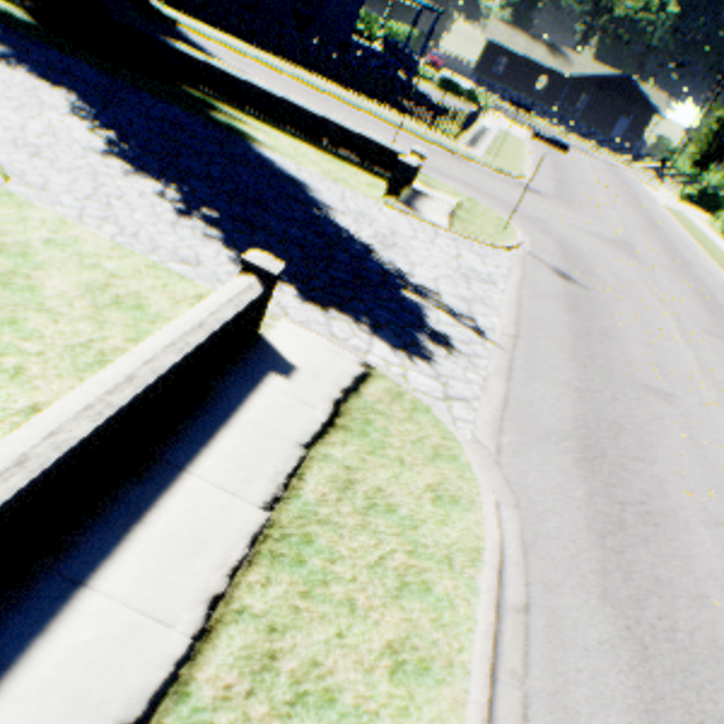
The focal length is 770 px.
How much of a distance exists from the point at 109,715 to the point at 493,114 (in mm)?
64972

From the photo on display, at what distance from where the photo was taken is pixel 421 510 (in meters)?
7.56

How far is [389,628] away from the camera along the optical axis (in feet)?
18.9

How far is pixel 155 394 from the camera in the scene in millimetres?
6563

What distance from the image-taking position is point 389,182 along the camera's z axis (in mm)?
20606

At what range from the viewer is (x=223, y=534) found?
5.92 m

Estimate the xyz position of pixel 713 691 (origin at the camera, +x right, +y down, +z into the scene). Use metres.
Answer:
(3.21, 3.06, 7.11)

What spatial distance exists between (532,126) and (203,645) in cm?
7205

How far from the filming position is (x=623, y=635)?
24.0 feet

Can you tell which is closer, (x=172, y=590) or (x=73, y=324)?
(x=172, y=590)

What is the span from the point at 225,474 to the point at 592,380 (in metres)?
9.12

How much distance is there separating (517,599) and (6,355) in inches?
209

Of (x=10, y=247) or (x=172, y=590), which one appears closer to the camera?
(x=172, y=590)

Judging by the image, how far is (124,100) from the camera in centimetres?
1843

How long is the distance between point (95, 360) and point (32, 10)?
19.6 m

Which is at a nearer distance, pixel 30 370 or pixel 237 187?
pixel 30 370

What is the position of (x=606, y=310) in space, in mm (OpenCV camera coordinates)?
(5699, -1042, 19793)

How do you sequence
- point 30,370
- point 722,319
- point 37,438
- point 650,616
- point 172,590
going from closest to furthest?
point 37,438 → point 172,590 → point 30,370 → point 650,616 → point 722,319

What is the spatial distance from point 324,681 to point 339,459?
9.94 ft

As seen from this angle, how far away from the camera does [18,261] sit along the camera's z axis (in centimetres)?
891

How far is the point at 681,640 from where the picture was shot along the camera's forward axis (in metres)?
7.68

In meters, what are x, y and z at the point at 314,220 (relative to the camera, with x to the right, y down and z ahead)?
(-1.03, -2.66, 16.02)

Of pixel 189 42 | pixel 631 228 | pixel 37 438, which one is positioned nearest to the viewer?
pixel 37 438
